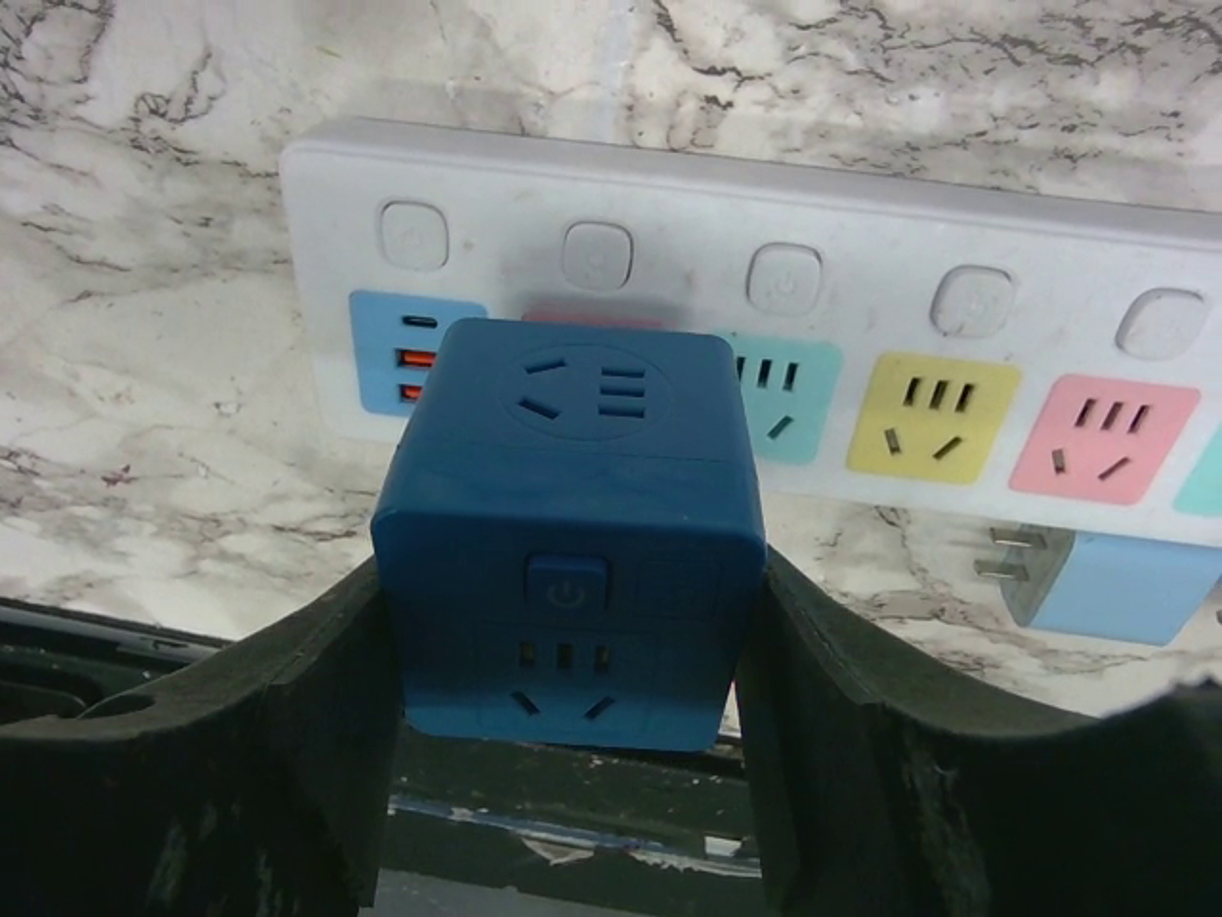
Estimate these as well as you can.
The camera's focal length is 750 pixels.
After rotating this photo by 360 degrees, is the dark blue cube adapter to the left or right of the white power strip?
Answer: left
Suppose the white power strip is dragged straight away from the dark blue cube adapter. Which way does it move in the camera's view, left or right?
Answer: right
Suppose someone stood far beyond both objects, looking straight back toward the camera. Which would be nearer to them, the dark blue cube adapter or the light blue plug?
Answer: the light blue plug
If the rule is 'grab the dark blue cube adapter unless it is closer to the camera than the light blue plug', should the dark blue cube adapter be grabbed?
Answer: no
With y measured upward from the image's bottom edge, which of the white power strip or the dark blue cube adapter comes first when sorting by y ascending?
Answer: the dark blue cube adapter
If the picture loses rows of pixels from its bottom, does the white power strip outlast the dark blue cube adapter?
Answer: yes
